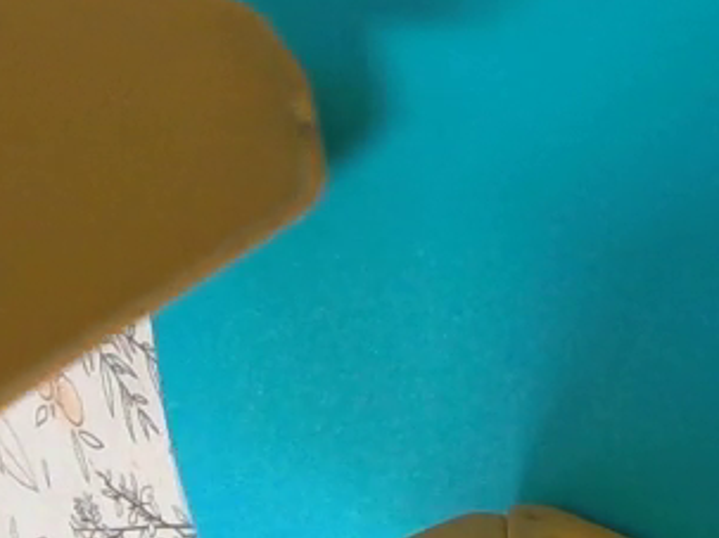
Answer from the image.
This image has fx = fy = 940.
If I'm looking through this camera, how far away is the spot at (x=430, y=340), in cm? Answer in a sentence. The spot at (x=430, y=340) appears at a camera distance of 9.7 centimetres.
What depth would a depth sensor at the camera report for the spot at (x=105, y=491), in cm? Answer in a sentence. In this image, the depth of the spot at (x=105, y=491) is roughly 17.5 centimetres.
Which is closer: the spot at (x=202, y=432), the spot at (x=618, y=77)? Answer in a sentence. Of the spot at (x=618, y=77) and the spot at (x=202, y=432), the one nearer the lens is the spot at (x=618, y=77).
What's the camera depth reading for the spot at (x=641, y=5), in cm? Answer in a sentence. From the viewpoint of this photo, the spot at (x=641, y=5) is 6.9 centimetres away.
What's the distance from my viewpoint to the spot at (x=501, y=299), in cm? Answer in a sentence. The spot at (x=501, y=299) has a depth from the camera of 8.8 centimetres.
